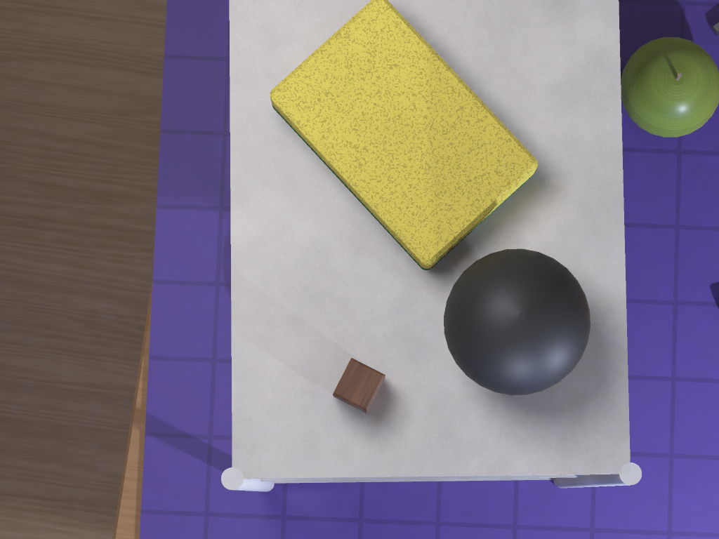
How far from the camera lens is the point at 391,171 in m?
1.008

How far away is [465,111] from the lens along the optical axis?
3.317ft

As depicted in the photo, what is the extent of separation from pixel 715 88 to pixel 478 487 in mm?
289

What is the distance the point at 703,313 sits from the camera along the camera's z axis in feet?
4.543

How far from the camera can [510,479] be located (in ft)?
4.459

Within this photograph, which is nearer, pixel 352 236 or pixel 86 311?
pixel 352 236

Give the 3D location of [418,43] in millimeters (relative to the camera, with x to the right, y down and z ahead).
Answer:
(27, -105, 1014)

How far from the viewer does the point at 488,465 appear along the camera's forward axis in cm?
102.1

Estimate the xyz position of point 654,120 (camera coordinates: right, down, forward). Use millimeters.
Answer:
(182, -92, 1353)

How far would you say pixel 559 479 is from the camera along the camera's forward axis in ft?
4.375

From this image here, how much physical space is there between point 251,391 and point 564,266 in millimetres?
159

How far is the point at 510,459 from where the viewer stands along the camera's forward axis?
1.021 meters

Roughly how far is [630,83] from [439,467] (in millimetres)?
414

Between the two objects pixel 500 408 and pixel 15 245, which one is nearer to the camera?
pixel 500 408

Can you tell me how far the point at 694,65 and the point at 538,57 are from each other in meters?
0.327

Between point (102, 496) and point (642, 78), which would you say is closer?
point (642, 78)

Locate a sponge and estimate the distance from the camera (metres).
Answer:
(403, 132), 1.010 metres

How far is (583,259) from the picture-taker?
1.031 meters
